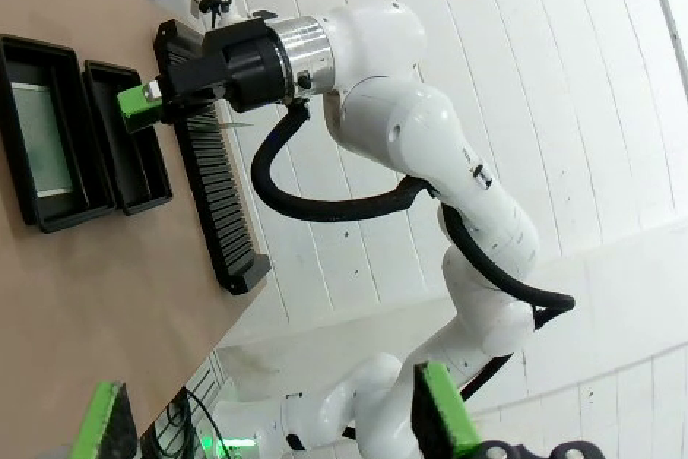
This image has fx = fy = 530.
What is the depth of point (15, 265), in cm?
41.6
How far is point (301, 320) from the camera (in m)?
2.126
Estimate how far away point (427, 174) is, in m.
0.502
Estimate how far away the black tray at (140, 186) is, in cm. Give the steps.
Real span ≈ 19.0 cm
Edges: (106, 63), (148, 208)
Apparent span = √((148 - 106)² + (208 - 63)²) = 151 px
Depth = focal length × real span / apparent span = 530 × 19.0 / 151 = 66.7 cm
